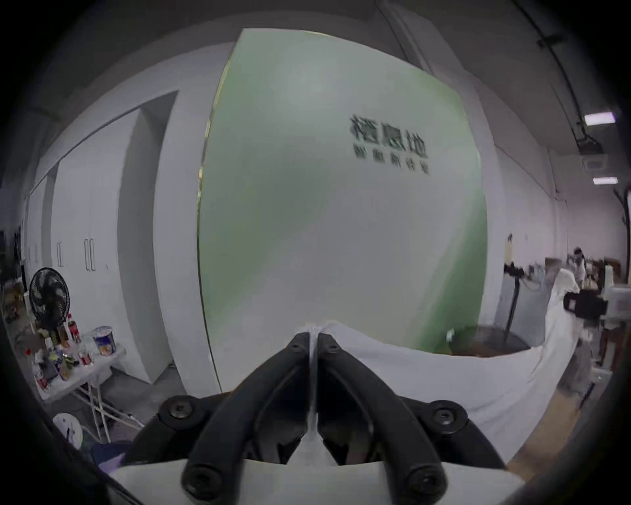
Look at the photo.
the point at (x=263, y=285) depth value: 18.3 inches.
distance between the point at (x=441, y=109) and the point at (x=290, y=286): 39.7 inches.
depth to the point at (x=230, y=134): 16.2 inches.
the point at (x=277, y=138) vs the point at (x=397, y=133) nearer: The point at (x=277, y=138).
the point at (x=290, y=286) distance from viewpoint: 18.9 inches.
